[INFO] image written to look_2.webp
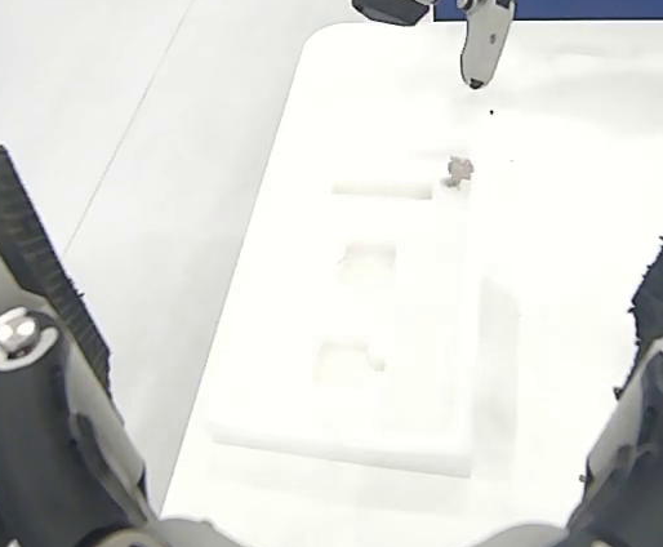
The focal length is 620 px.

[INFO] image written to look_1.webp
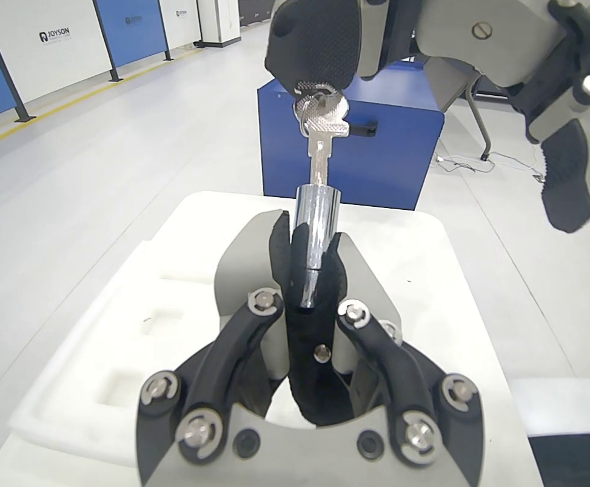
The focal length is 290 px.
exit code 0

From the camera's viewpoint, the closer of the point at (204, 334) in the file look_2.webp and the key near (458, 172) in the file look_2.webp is the key near (458, 172) in the file look_2.webp.
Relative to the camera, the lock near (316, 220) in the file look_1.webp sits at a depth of 0.122 m.
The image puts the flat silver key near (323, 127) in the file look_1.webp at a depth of 0.133 m.
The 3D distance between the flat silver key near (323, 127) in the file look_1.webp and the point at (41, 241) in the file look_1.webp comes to 1.819 m.
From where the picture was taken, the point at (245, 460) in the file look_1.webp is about 0.055 m away.
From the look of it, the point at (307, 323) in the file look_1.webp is 0.109 m from the camera.
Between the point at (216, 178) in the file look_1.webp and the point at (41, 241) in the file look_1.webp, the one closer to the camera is the point at (41, 241) in the file look_1.webp.
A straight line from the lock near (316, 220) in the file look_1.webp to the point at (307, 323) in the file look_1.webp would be 0.042 m long.
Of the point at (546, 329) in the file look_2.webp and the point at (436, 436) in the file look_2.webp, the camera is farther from the point at (546, 329) in the file look_2.webp.
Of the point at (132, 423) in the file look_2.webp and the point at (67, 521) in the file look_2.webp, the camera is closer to the point at (67, 521) in the file look_2.webp.
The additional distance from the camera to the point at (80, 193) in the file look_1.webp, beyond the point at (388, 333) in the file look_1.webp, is 1.679 m.
